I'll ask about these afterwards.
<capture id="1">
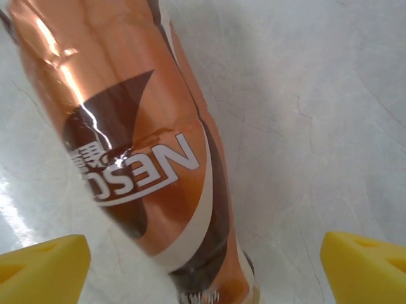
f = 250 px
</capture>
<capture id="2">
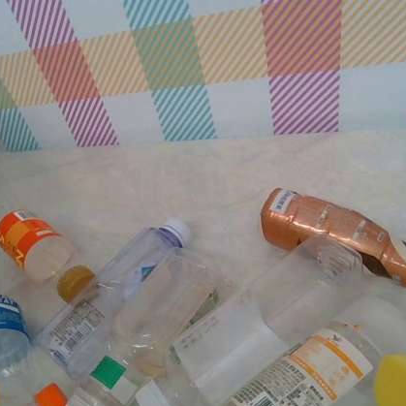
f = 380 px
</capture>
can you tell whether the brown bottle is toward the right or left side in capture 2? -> right
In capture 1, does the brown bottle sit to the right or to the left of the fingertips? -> left
